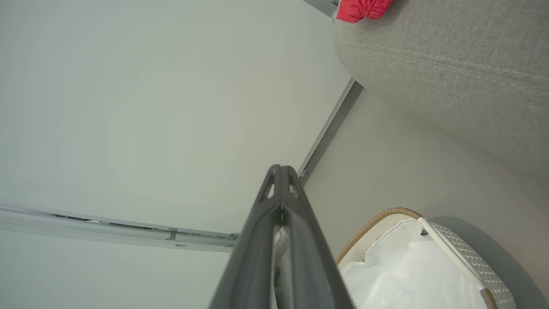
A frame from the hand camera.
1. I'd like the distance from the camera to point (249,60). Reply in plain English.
From the lens, point (249,60) is about 63.2 centimeters away.
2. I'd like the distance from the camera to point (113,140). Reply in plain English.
From the lens, point (113,140) is about 67.7 centimeters away.
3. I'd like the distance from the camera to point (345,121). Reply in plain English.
From the lens, point (345,121) is about 81.0 centimeters away.
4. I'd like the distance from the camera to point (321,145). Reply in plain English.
From the lens, point (321,145) is about 91.0 centimeters away.
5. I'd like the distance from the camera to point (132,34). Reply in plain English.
From the lens, point (132,34) is about 54.6 centimeters away.
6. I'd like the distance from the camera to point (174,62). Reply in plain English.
From the lens, point (174,62) is about 60.0 centimeters away.
